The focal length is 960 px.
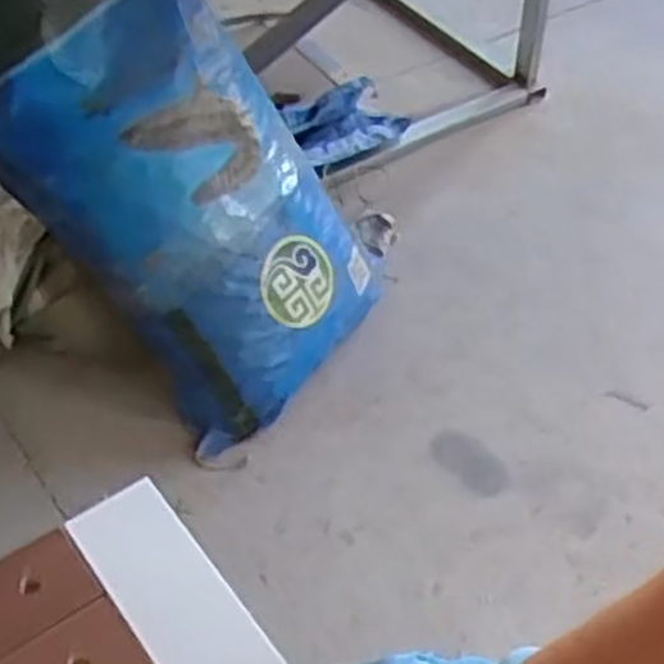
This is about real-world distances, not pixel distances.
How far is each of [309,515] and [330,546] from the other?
0.212ft

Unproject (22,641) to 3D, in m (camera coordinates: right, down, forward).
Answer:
(-0.177, 0.178, 0.561)

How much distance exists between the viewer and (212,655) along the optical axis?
546 millimetres

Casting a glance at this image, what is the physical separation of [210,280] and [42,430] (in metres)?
0.428

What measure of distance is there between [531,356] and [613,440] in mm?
236

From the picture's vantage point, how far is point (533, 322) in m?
1.846

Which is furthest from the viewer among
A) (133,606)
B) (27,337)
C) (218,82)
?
(27,337)

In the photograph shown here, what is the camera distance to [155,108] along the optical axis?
4.696 feet

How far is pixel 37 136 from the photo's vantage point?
4.596 feet

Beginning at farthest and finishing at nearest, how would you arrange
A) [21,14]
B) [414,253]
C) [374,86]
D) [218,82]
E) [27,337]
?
1. [374,86]
2. [414,253]
3. [27,337]
4. [218,82]
5. [21,14]

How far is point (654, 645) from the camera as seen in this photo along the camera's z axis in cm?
39.8

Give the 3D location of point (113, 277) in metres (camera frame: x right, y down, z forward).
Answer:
(-0.343, -0.085, 1.548)

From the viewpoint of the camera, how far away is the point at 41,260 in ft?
5.457

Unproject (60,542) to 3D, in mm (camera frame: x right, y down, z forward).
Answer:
(-167, 131, 605)

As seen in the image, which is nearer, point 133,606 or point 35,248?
point 133,606

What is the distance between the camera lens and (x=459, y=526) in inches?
60.63

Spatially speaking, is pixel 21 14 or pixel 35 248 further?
pixel 35 248

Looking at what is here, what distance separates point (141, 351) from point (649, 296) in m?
0.990

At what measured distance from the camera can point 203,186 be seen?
1505 mm

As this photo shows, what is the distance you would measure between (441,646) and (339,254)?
67.4 cm

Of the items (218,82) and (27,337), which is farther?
(27,337)

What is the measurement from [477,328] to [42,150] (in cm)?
84.7

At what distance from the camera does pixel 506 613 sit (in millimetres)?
1480
